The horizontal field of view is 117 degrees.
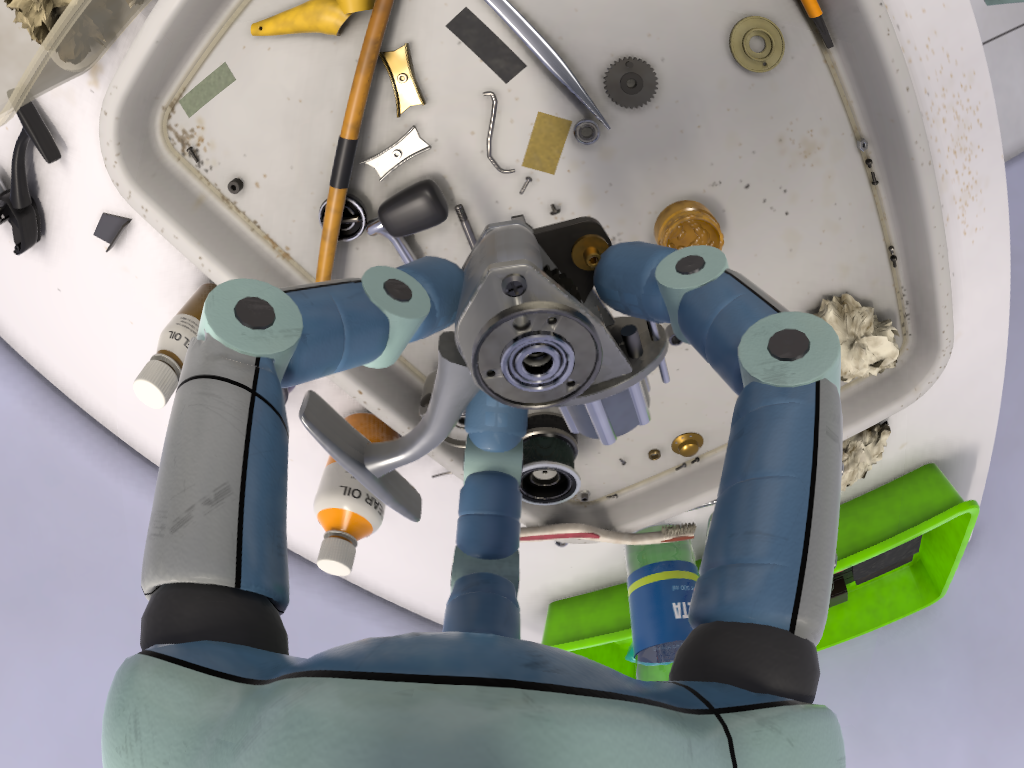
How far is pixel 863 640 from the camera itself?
1.829 ft

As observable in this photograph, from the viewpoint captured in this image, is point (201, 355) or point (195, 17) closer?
point (201, 355)

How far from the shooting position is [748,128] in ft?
0.654

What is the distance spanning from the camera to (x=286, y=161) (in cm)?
21.8

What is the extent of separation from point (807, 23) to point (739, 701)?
255 mm

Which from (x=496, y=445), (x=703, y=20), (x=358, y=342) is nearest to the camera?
(x=358, y=342)

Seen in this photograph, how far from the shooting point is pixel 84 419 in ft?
1.189

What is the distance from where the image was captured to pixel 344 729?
0.078 feet

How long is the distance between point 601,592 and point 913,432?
0.364 meters

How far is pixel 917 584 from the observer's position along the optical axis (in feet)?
1.678

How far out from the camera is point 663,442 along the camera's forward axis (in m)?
0.351

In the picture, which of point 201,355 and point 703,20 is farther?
point 703,20

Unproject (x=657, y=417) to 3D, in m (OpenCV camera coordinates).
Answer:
(0.099, 0.023, 0.333)

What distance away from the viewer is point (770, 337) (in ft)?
0.246

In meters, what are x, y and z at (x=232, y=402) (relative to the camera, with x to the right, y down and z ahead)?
(-0.038, 0.003, 0.062)

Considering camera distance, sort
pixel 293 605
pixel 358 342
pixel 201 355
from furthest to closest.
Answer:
pixel 293 605 → pixel 358 342 → pixel 201 355

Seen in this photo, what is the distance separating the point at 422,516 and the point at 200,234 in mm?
299

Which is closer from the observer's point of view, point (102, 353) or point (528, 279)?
point (528, 279)

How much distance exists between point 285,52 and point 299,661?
24.2 cm

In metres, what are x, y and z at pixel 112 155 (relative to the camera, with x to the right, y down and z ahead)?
(-0.208, -0.119, 0.185)

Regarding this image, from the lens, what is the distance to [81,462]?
0.345 meters

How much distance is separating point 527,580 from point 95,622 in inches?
17.17

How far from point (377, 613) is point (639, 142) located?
1.882 feet
